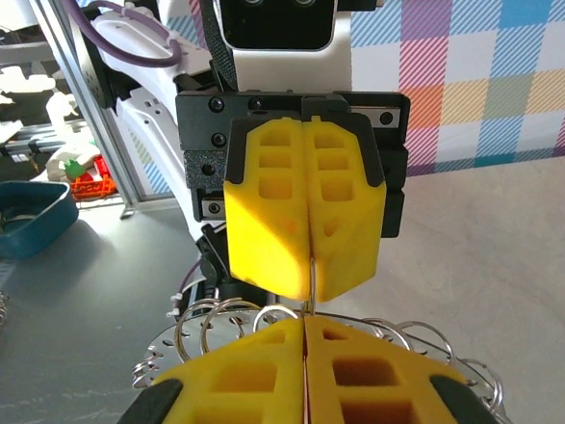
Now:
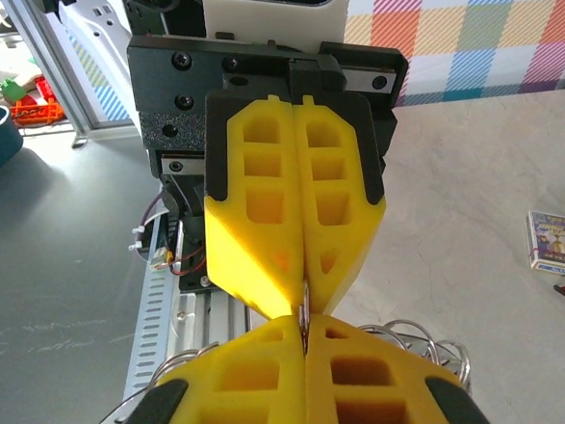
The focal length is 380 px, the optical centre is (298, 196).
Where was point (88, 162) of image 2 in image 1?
[134, 232]
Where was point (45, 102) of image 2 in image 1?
[100, 178]
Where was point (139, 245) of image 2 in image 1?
[176, 312]
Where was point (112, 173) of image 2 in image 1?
[155, 243]
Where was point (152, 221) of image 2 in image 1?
[190, 288]
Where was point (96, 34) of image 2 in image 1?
[146, 122]
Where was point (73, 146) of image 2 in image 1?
[122, 218]
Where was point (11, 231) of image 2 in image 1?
[60, 298]
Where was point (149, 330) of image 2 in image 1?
hidden
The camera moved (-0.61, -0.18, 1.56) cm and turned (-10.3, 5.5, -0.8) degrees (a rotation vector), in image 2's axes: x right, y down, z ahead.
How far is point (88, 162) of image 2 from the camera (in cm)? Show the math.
Match in image 1: (134, 232)
Lens distortion: small
With the camera's turn undone = (134, 232) rotated by (10.3, -5.5, 0.8) degrees = (89, 161)
Shift in x = 89 - 88 = 1 px, too small to triangulate
Depth ~ 66.5 cm
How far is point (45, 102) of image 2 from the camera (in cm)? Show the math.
Match in image 1: (100, 178)
Lens distortion: small
With the camera's turn undone = (100, 178) rotated by (10.3, -5.5, 0.8) degrees = (46, 102)
Shift in x = 46 - 45 = 1 px, too small to triangulate
Depth ~ 78.6 cm
